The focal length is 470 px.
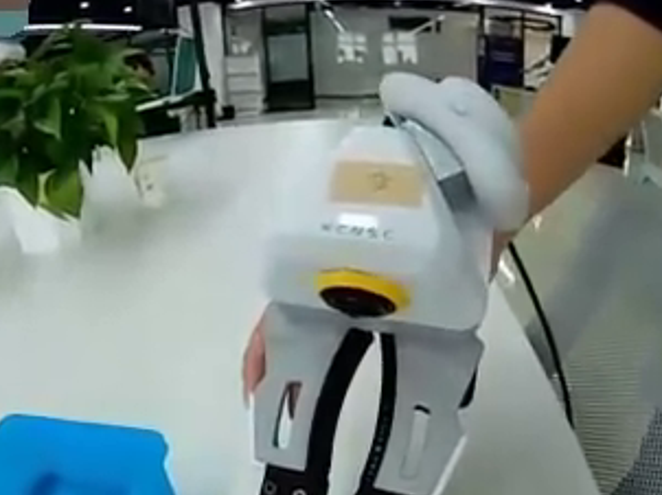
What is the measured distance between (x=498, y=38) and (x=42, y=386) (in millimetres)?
6603

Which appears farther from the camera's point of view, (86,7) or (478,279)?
(86,7)

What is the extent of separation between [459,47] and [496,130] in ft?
21.393

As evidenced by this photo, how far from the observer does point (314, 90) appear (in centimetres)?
609.6

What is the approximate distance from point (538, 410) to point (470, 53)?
253.13 inches

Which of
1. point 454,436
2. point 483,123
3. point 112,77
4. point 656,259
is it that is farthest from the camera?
point 112,77

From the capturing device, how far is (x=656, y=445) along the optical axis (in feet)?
0.766

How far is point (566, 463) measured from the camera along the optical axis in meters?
0.243

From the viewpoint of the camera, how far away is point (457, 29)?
5707 mm

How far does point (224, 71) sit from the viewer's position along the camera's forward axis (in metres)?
6.037

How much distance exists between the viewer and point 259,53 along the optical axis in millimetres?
5990

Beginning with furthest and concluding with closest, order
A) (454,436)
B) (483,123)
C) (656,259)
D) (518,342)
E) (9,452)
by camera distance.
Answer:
1. (518,342)
2. (656,259)
3. (9,452)
4. (454,436)
5. (483,123)

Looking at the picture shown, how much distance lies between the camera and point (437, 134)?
0.136 m

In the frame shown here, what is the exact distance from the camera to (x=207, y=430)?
0.286m

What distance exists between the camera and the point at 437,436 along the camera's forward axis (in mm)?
154

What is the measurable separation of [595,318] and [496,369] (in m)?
0.095

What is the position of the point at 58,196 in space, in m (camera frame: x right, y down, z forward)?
(-0.364, -0.084, 0.548)

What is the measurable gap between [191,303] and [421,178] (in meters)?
0.374

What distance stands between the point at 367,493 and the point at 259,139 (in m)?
1.362

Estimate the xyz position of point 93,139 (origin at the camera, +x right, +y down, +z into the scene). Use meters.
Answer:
(-0.327, -0.165, 0.579)

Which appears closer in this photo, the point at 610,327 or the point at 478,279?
the point at 478,279

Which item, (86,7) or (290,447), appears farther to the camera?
(86,7)

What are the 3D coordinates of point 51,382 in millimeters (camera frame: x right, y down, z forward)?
(-242, 107, 335)
